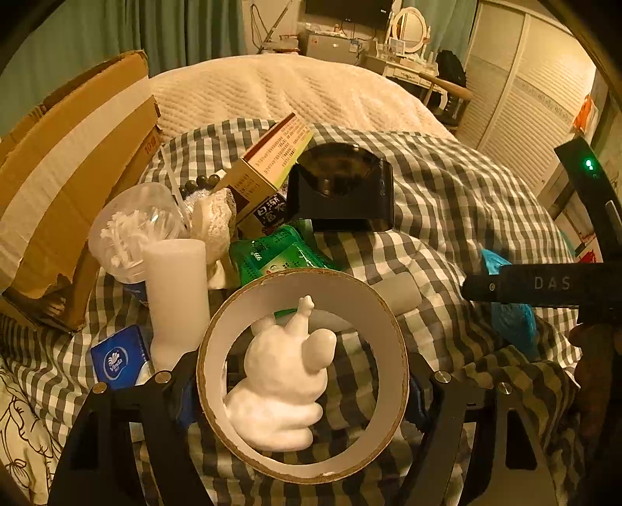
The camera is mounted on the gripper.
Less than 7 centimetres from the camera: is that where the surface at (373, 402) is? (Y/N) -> N
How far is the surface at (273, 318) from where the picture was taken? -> 11.5 centimetres
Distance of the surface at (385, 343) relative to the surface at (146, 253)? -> 11.5 centimetres
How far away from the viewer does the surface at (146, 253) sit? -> 9.6 centimetres
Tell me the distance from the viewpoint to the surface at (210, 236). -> 11.4 centimetres
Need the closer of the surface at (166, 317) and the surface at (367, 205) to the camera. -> the surface at (166, 317)
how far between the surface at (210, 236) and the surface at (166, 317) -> 4.6 centimetres
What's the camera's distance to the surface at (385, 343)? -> 9.4 centimetres
